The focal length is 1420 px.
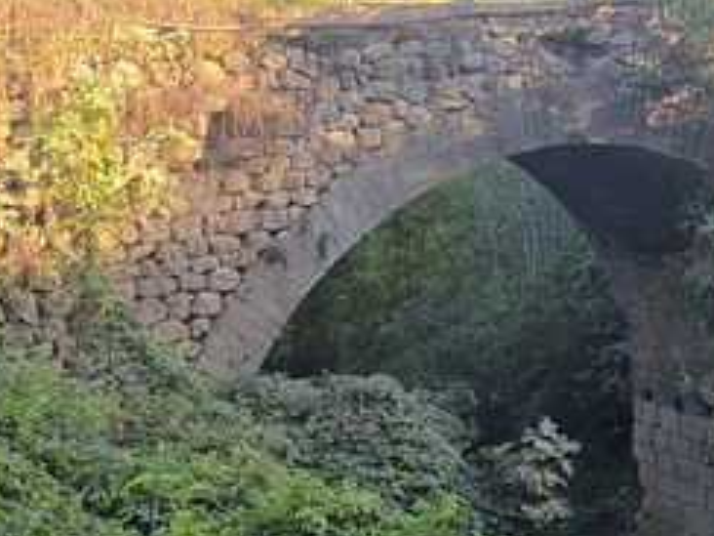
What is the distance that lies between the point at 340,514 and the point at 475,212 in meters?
12.1

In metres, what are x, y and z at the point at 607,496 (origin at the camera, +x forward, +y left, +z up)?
(14.77, -2.61, -2.40)

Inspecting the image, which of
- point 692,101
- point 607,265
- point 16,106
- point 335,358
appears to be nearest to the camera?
point 16,106

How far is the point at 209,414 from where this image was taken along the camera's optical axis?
783 centimetres

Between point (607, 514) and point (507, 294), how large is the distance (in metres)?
3.15

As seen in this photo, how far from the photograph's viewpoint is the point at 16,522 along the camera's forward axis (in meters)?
4.28

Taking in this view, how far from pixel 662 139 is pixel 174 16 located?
3.66 metres

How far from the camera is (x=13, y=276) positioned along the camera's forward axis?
27.8 feet

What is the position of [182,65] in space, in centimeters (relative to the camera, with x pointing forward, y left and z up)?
(901, 101, 122)

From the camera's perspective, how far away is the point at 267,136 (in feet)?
30.2

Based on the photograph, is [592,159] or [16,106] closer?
[16,106]

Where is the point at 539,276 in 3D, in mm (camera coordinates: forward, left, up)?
(16440, -2111, -99)

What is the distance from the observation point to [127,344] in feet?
28.3

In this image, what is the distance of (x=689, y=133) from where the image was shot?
34.3ft

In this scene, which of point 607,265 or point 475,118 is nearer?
point 475,118

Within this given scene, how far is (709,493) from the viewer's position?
43.5 ft

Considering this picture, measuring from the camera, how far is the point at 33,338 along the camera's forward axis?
8.47 meters

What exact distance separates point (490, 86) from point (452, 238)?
25.4 ft

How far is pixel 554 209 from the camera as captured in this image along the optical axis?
16.9 metres

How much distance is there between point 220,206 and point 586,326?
725 cm

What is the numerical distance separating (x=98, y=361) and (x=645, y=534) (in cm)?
743

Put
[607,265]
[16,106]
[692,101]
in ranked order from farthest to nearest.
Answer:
1. [607,265]
2. [692,101]
3. [16,106]

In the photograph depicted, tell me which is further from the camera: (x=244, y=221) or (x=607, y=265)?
(x=607, y=265)
